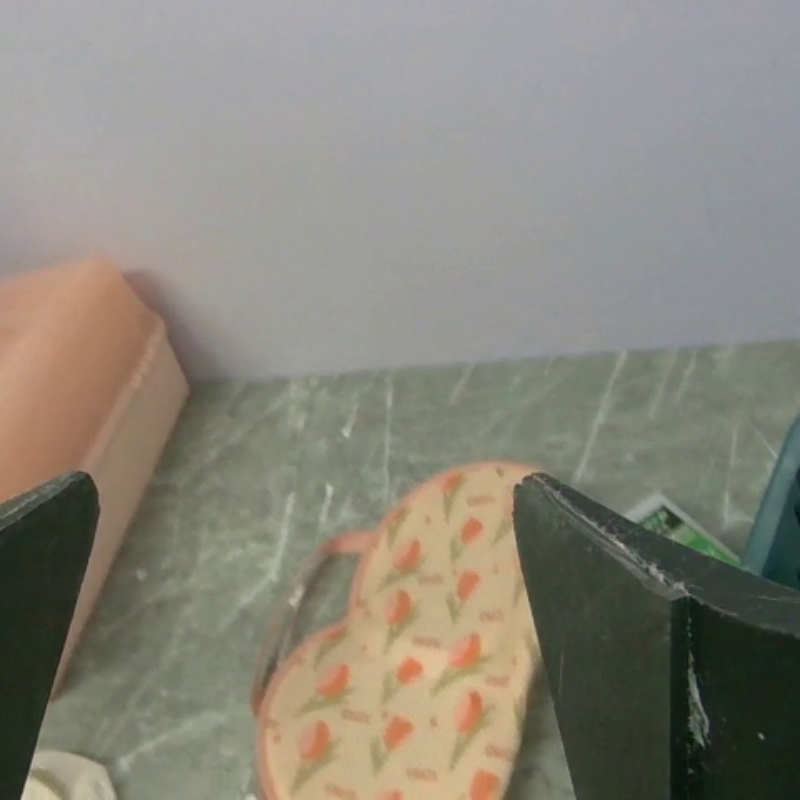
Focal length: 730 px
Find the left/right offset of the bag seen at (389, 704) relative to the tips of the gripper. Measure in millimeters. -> About 47 millimeters right, I think.
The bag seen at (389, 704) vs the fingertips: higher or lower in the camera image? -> In the camera image, the bag seen at (389, 704) appears lower than the fingertips.
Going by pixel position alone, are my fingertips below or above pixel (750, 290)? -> In the image, the fingertips are below pixel (750, 290).
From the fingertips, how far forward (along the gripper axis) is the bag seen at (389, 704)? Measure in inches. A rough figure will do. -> Looks like 3 inches.
